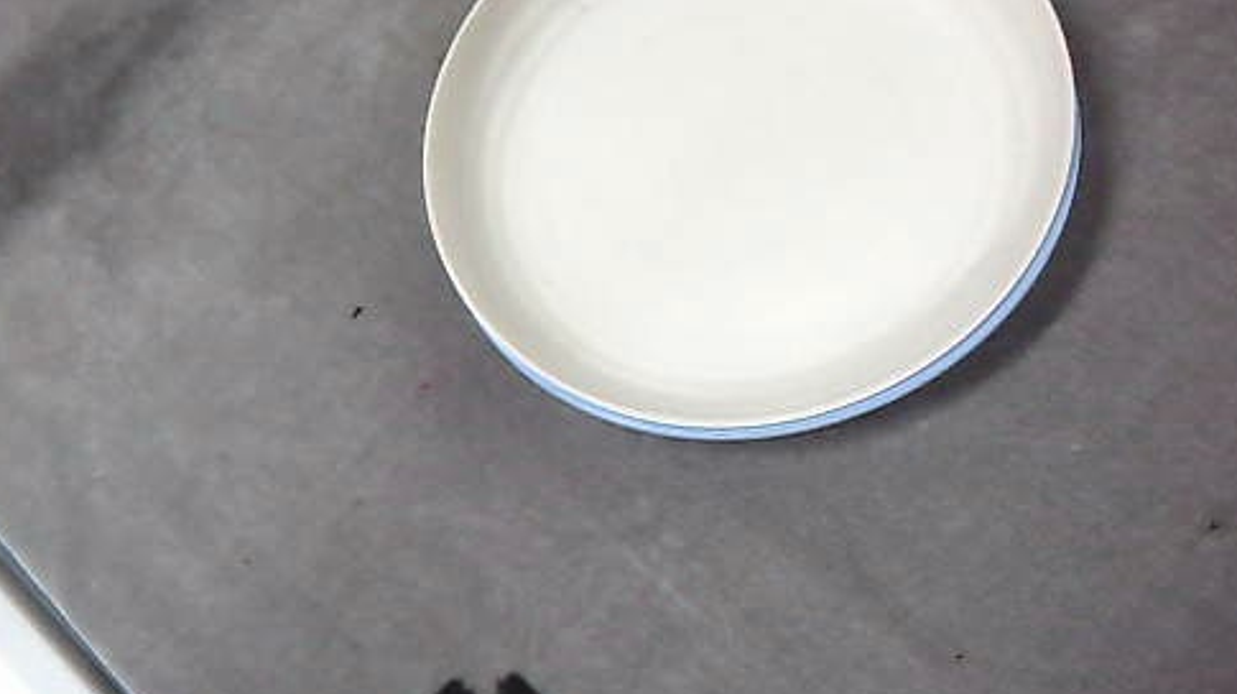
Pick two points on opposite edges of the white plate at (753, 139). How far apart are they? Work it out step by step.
True span ≈ 20.1 cm
Opposite edges: (433, 232), (1070, 59)
Span in the image = √((1070 − 433)² + (232 − 59)²) = 660 px
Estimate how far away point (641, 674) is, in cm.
34.7
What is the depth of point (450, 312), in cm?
41.1
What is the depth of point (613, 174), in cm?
40.1
